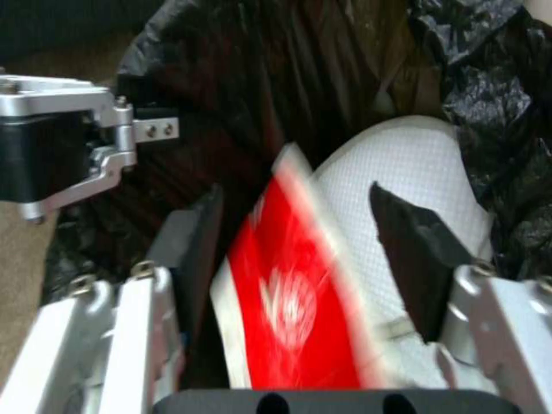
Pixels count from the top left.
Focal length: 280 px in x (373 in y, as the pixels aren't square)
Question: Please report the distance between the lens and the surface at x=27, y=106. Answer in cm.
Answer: Around 10.7 cm.

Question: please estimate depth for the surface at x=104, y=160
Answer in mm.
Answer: The surface at x=104, y=160 sits about 141 mm away.

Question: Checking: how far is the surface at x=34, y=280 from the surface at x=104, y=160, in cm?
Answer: 56.5 cm

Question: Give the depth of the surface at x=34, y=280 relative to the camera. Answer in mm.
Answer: The camera is 536 mm from the surface at x=34, y=280.

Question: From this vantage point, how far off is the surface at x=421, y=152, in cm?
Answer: Estimated at 17.9 cm.

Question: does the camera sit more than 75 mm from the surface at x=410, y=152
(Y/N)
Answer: Y

